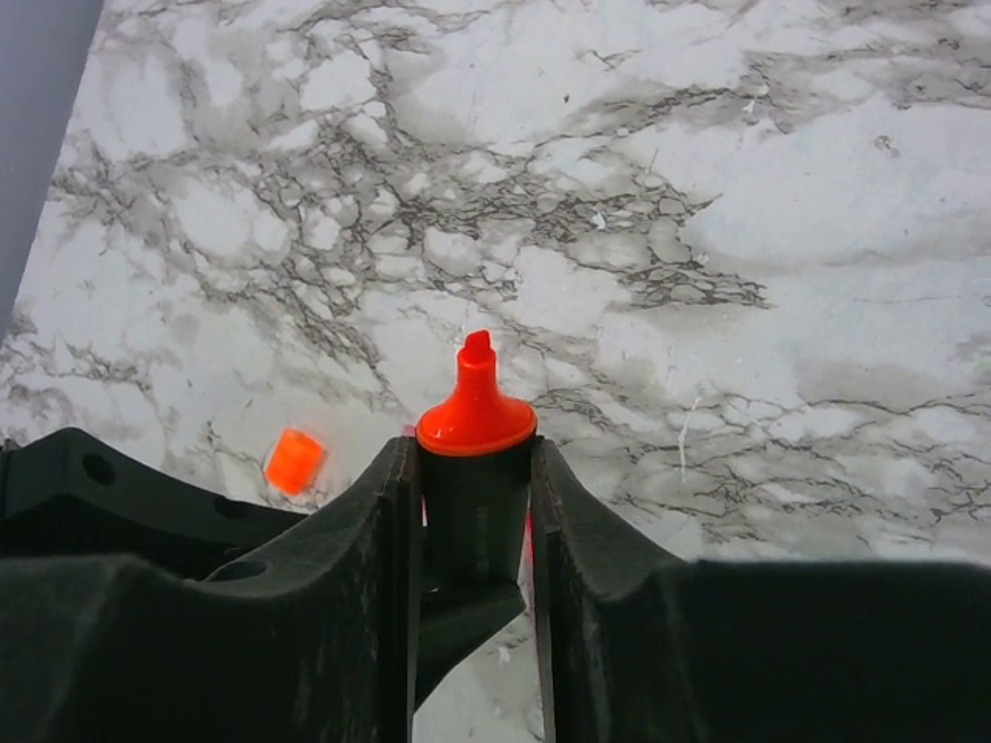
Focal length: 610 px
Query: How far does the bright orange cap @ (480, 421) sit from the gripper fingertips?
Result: approximately 1.5 centimeters
